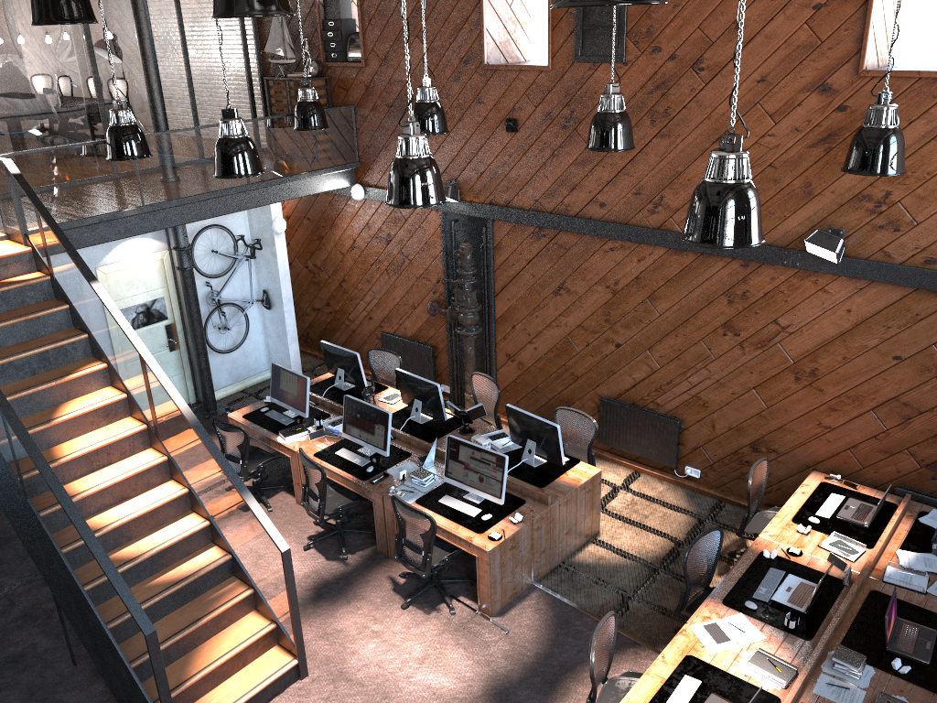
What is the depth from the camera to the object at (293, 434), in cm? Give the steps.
Edges: (278, 437), (308, 430)
Physical span across the line of sight ~ 35.2 cm
Span in the image = sqrt((308 - 278)**2 + (437 - 430)**2) = 31 px
Focal length ~ 810 px
Depth = focal length * physical span / span in the image = 810 * 35.2 / 31 = 919.7 cm
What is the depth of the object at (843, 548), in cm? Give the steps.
Edges: (826, 537), (862, 554)
Physical span across the line of sight ~ 33.7 cm
Span in the image = sqrt((862 - 826)**2 + (554 - 537)**2) = 40 px
Depth = focal length * physical span / span in the image = 810 * 33.7 / 40 = 682.4 cm
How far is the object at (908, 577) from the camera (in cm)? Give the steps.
Edges: (884, 573), (927, 584)
Physical span across the line of sight ~ 35.4 cm
Span in the image = sqrt((927 - 884)**2 + (584 - 573)**2) = 44 px
Depth = focal length * physical span / span in the image = 810 * 35.4 / 44 = 651.7 cm
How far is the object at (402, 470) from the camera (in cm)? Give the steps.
Edges: (391, 476), (416, 463)
Physical span across the line of sight ~ 28.6 cm
Span in the image = sqrt((416 - 391)**2 + (476 - 463)**2) = 28 px
Depth = focal length * physical span / span in the image = 810 * 28.6 / 28 = 827.4 cm
